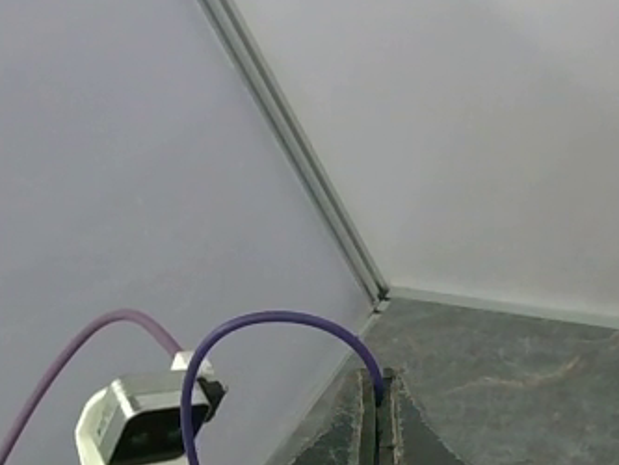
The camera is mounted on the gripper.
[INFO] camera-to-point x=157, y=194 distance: 0.94 metres
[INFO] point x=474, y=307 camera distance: 1.04 metres
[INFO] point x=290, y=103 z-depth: 1.04 metres
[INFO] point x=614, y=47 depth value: 0.69 metres
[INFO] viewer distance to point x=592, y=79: 0.72 metres
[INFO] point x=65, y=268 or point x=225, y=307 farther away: point x=225, y=307
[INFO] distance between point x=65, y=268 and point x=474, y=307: 0.55 metres
